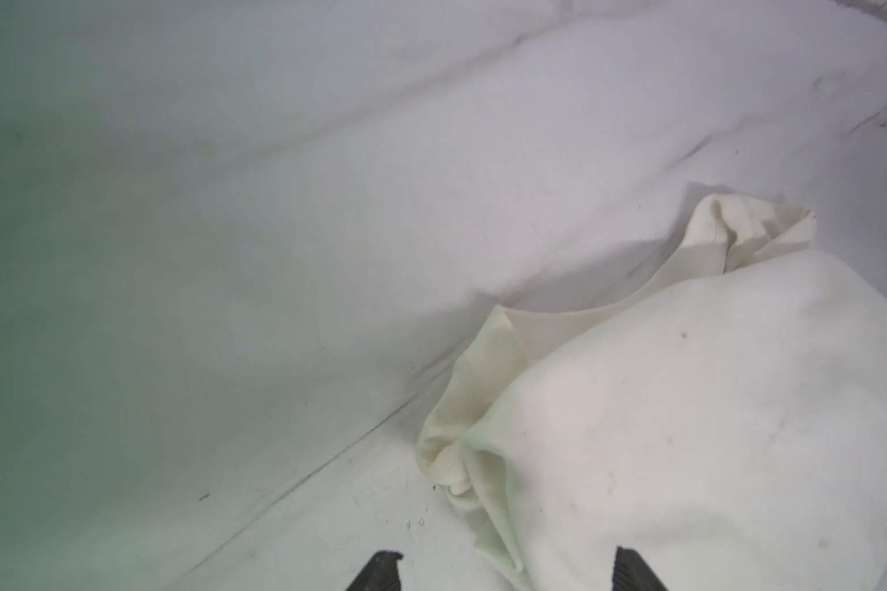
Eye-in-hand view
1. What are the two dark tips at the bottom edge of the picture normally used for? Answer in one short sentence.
They look like gripper fingertips, which are normally used to grasp and hold objects.
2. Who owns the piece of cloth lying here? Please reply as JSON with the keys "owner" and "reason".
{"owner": null, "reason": "The photo can't show who owns the cloth."}
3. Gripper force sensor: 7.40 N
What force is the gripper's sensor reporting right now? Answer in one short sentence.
The gripper force sensor reads 7.40 N.
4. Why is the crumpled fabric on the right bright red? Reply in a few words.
It isn't red; it's off-white.
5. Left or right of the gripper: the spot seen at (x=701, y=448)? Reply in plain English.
Right, that's it.
